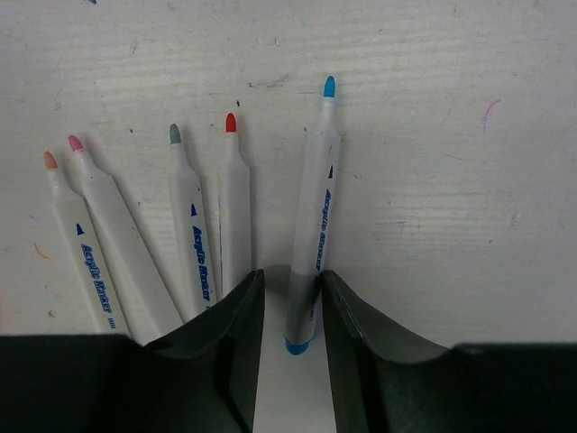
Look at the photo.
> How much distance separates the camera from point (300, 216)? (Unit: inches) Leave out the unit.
5.7
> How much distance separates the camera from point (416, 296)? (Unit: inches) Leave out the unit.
5.9
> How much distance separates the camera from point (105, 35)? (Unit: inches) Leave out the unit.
5.3
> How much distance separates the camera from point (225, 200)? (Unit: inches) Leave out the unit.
5.7
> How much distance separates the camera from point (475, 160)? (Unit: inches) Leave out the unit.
5.2
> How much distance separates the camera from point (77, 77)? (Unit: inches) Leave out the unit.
5.5
